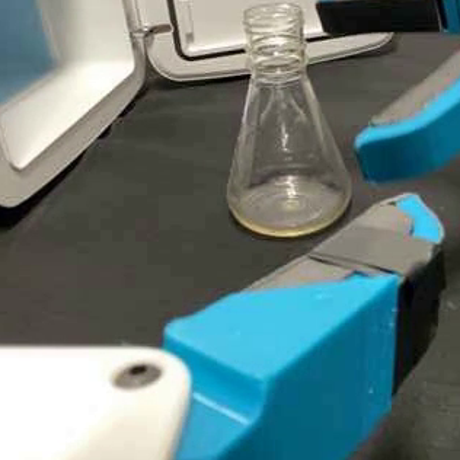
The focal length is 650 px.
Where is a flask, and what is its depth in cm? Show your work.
Location: (284, 150)
Endpoints: (288, 3), (288, 238)
Span in pixels = 238 - 3 = 235 px
Real span ≈ 13.7 cm
Depth = focal length * real span / span in pixels = 650 * 13.7 / 235 = 37.9 cm
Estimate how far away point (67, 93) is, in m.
0.57
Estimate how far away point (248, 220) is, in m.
0.39
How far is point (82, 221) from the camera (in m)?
0.43
